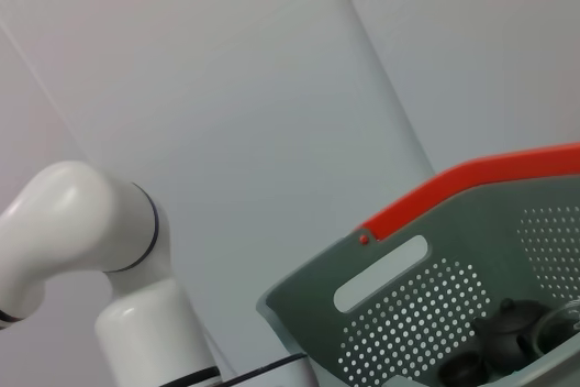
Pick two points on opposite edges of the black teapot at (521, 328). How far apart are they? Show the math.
Physical span ≈ 7.1 cm
Edges: (483, 353), (550, 309)
Span in pixels = √((550 - 483)² + (353 - 309)²) = 80 px
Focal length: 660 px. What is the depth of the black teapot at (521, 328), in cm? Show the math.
Depth = focal length · physical span / span in pixels = 660 · 7.1 / 80 = 58.6 cm
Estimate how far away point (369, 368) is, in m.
0.61
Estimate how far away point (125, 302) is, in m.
0.39
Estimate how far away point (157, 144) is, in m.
0.78
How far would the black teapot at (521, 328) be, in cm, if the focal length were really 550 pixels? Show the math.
Depth = focal length · physical span / span in pixels = 550 · 7.1 / 80 = 48.8 cm
